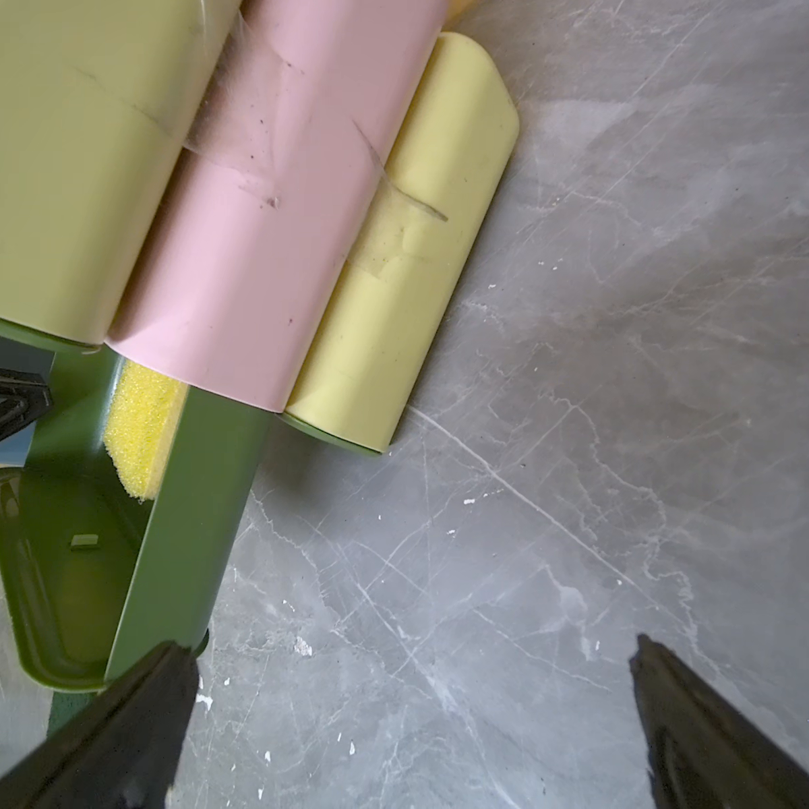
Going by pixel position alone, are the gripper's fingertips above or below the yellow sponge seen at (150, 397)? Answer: below
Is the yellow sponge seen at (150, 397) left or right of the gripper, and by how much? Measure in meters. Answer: 0.138 m to the left
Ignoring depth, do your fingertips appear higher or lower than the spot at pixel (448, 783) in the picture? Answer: higher
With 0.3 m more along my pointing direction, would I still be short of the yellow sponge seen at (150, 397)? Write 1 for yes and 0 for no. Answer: 0
